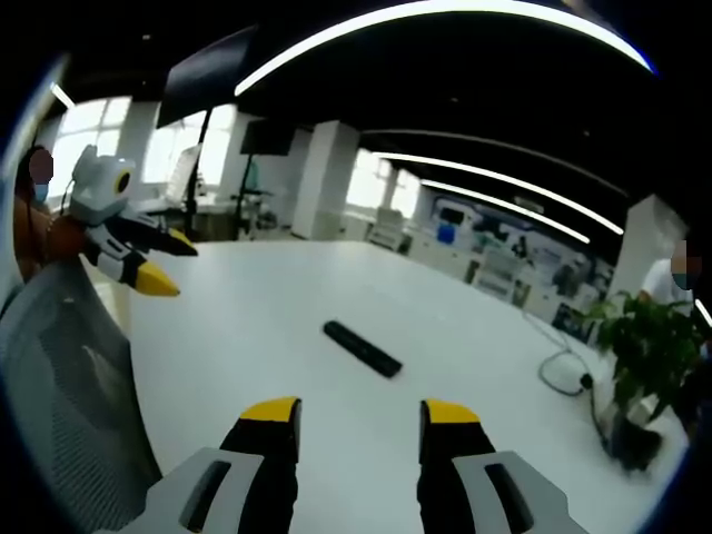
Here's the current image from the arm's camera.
Give the depth of the surface at 240,283 relative to the camera. In cm, please. Roughly is fine.
49 cm
Say the depth of the surface at 406,265. In cm, please. Roughly is fine.
106 cm
I'd like the distance from the camera to the surface at 481,404. In cm, please. Roughly is fine.
30 cm
Report the depth value at the surface at 179,145. In cm, please. Roughly is fine.
235 cm
please estimate depth for the surface at 243,388
In cm, please. Roughly is fine.
24 cm
Tell me the distance between the camera and the surface at 532,350. In cm, please. Roughly is fine.
51 cm
please estimate depth for the surface at 352,429
In cm, please. Roughly is fine.
23 cm
